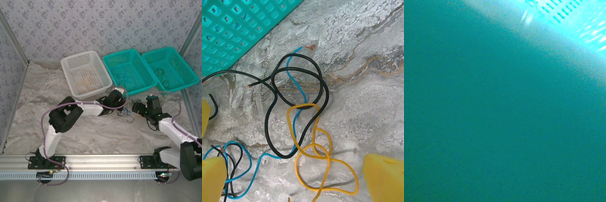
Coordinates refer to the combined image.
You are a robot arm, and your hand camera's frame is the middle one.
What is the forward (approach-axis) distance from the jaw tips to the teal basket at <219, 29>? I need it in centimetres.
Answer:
It's 7.4 centimetres.
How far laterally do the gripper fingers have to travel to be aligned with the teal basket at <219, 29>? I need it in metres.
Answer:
About 0.059 metres to the left, I think.
